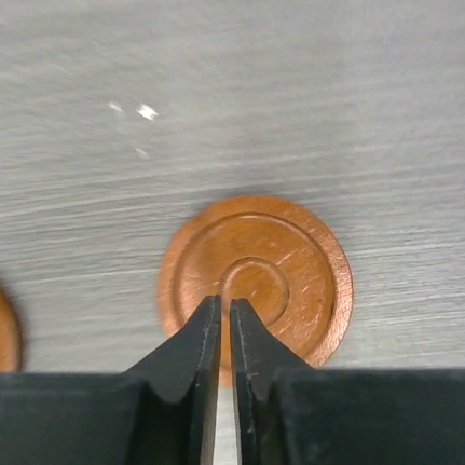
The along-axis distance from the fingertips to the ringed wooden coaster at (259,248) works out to 7.4 cm.
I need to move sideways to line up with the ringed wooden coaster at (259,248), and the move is 1.8 cm to the right.
